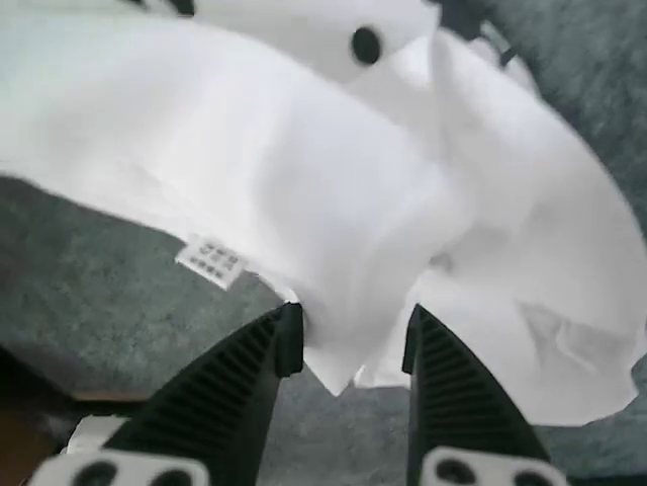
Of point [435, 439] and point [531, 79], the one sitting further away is point [531, 79].
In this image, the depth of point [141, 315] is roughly nine inches.
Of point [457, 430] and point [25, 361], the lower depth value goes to point [457, 430].
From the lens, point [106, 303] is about eight inches away.
